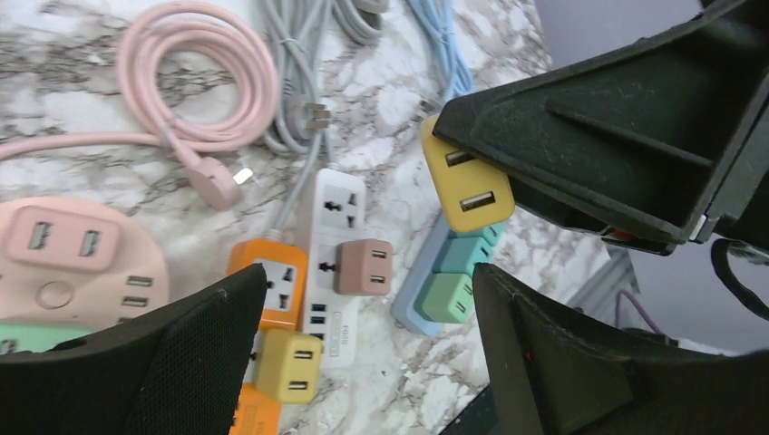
To grab the green charger at pixel (24, 337), do I steer left or right? -> Left
